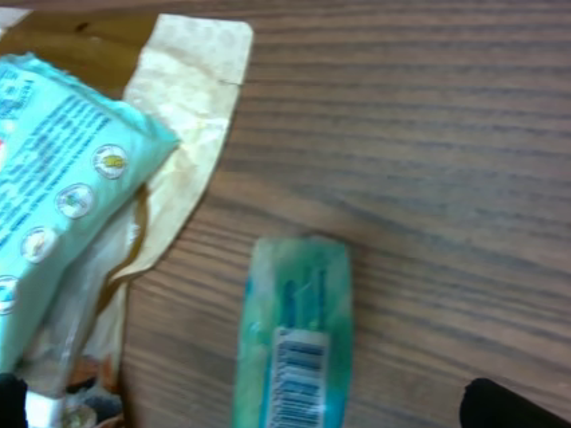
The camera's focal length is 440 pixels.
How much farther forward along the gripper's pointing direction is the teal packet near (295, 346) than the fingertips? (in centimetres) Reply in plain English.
Around 2.8 cm forward.
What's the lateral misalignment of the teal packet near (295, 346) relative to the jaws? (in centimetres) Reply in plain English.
1.2 cm right.
